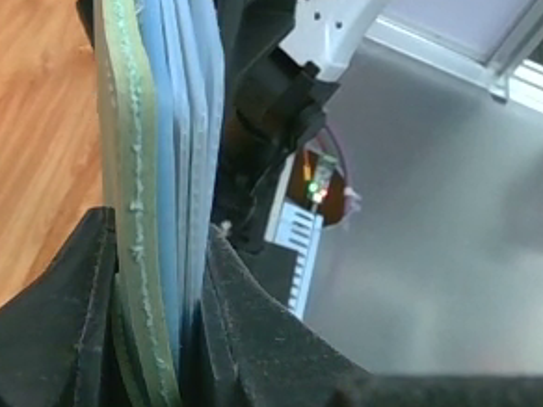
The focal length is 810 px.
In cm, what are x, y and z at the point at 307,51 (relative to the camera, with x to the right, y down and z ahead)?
(2.6, -11.8, 62.0)

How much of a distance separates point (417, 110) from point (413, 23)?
13.0cm

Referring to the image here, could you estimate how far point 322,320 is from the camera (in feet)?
2.25

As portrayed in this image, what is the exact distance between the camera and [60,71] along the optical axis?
735 mm

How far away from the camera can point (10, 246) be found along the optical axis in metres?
0.61

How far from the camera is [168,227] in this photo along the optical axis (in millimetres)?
103

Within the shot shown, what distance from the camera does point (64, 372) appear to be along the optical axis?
0.250ft

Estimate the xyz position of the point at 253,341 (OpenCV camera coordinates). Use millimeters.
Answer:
(-2, 15, 90)

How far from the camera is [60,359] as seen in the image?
81 mm

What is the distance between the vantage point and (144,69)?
0.327 ft

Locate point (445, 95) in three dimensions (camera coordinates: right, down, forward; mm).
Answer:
(191, -122, 925)

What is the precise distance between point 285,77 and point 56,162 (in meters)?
0.21

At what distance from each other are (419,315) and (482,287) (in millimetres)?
83

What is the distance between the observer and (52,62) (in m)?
0.74

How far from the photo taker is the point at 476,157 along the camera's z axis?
882mm

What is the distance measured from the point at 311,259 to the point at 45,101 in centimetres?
27.6

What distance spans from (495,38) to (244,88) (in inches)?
16.85
